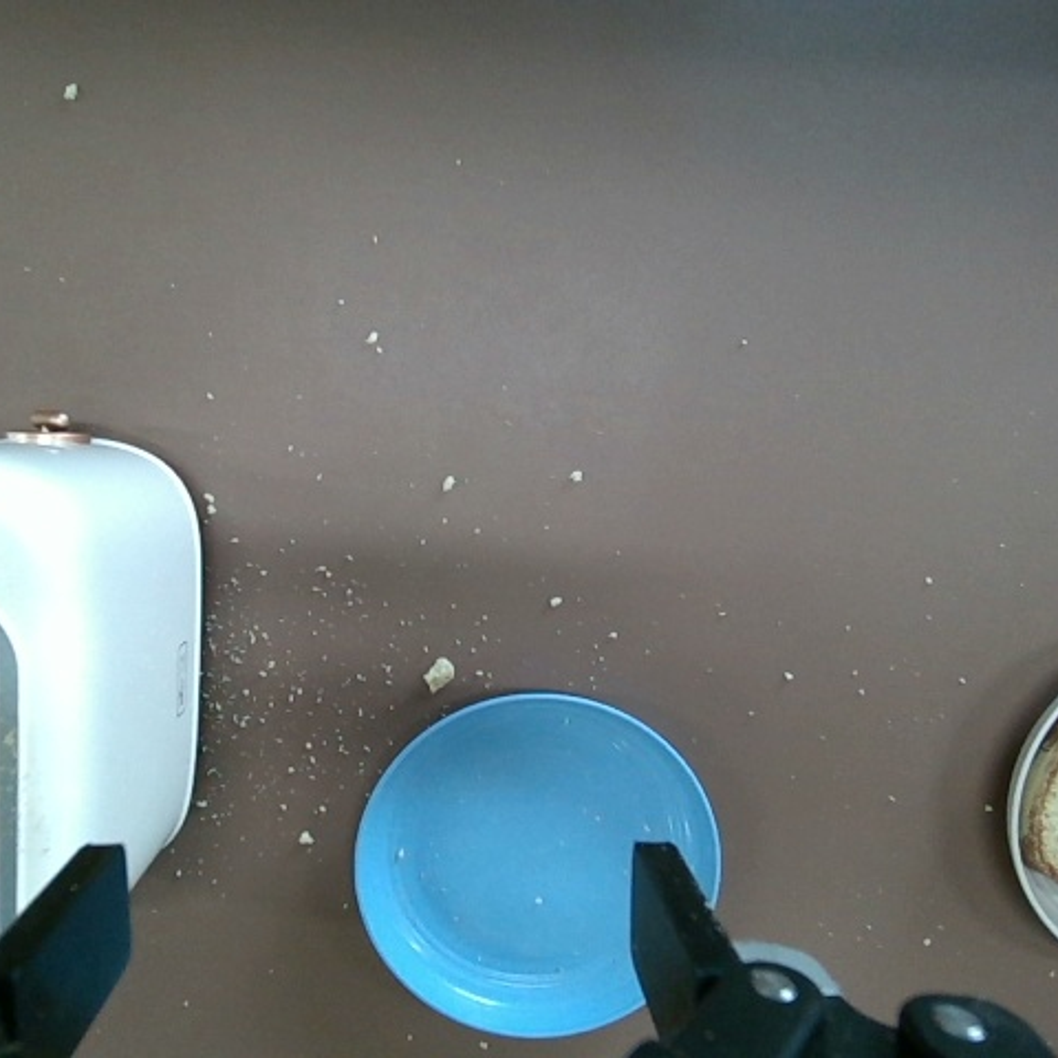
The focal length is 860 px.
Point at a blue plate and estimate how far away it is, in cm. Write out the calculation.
Position in the image: (505, 821)
Endpoints: (431, 1006), (632, 719)
Size in pixels = √((632 − 431)² + (1006 − 719)²) = 350 px
Real size ≈ 19.6 cm
Depth = focal length × real size / size in pixels = 860 × 19.6 / 350 = 48.2 cm
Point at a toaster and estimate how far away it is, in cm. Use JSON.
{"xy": [25, 563], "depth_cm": 30.3}
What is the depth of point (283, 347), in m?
0.449
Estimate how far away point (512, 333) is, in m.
0.448
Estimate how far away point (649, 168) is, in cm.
43.7
